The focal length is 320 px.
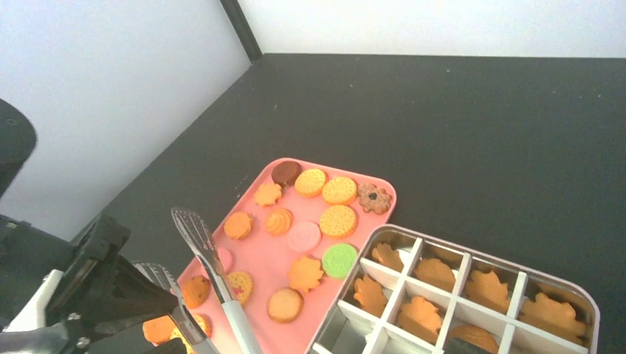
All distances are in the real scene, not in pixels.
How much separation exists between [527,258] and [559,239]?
38 millimetres

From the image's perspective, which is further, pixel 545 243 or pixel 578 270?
pixel 545 243

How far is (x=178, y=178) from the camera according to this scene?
598 millimetres

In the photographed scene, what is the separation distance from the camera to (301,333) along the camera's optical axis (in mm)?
332

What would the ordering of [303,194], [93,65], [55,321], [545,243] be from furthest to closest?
[93,65] > [303,194] > [545,243] > [55,321]

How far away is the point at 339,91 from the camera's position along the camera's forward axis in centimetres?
61.1

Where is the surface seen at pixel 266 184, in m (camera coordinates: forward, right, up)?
(0.481, -0.065, -0.010)

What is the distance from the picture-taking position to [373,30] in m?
0.640

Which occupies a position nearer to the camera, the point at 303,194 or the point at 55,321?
the point at 55,321

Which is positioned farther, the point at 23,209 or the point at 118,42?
the point at 118,42

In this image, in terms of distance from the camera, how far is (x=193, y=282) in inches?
16.33

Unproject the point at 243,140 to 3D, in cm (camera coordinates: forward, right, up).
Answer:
(60.7, -12.5, 7.1)

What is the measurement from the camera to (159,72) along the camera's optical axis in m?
0.701

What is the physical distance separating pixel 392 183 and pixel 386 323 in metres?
0.200

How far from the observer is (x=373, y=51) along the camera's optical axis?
0.675m

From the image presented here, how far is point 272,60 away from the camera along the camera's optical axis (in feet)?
2.620

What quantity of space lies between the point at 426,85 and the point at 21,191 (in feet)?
2.376

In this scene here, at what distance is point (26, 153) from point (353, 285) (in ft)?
0.877

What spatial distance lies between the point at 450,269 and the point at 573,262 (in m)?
0.114

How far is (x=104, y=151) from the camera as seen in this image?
0.645m

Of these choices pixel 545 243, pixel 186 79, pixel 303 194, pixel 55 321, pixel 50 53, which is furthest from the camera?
pixel 186 79

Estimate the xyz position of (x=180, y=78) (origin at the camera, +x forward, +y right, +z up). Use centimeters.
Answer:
(74.1, -30.0, 23.2)

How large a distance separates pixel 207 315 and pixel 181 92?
1.798 feet
